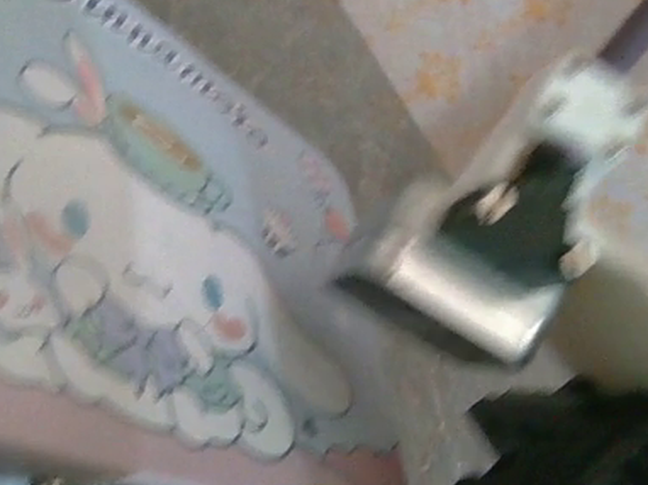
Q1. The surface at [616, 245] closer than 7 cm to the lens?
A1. No.

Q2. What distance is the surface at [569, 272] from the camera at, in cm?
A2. The camera is 12.9 cm from the surface at [569, 272].

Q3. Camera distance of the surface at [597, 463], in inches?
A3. Roughly 4.9 in from the viewpoint.

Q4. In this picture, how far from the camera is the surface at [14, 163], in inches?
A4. Roughly 4.5 in from the viewpoint.

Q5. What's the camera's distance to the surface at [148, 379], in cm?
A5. Around 11.5 cm.

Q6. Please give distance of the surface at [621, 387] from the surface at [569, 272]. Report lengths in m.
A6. Roughly 0.032 m.

